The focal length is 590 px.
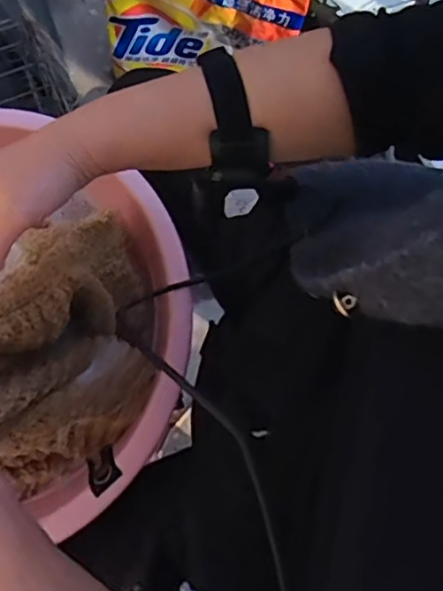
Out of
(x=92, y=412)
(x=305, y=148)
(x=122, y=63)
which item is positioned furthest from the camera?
(x=122, y=63)

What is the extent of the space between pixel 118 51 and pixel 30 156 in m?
0.714

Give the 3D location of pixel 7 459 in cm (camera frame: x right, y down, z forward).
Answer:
(-15.8, 11.3, 45.7)

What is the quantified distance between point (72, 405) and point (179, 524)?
0.123 meters

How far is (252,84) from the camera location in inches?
13.45

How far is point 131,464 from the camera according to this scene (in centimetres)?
49.1

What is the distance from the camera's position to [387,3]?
3.723 ft

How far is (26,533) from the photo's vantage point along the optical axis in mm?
349

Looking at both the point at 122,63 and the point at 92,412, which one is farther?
the point at 122,63

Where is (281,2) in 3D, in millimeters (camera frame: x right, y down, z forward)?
(86, -408, 766)

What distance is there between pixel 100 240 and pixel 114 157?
0.135 meters

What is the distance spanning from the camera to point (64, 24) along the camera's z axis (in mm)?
1104

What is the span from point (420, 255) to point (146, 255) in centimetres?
32.9

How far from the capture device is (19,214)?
34.3 cm

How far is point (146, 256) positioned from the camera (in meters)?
0.541

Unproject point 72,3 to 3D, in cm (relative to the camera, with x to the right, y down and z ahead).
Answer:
(-31.1, -60.9, 110.8)

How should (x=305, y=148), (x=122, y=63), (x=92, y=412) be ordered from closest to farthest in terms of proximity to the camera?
(x=305, y=148) → (x=92, y=412) → (x=122, y=63)

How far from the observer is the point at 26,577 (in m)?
0.337

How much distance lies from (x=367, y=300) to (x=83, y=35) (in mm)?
1046

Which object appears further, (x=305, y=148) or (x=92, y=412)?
(x=92, y=412)

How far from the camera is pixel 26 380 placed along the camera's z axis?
40.5 centimetres

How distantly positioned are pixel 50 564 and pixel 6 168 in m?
0.216
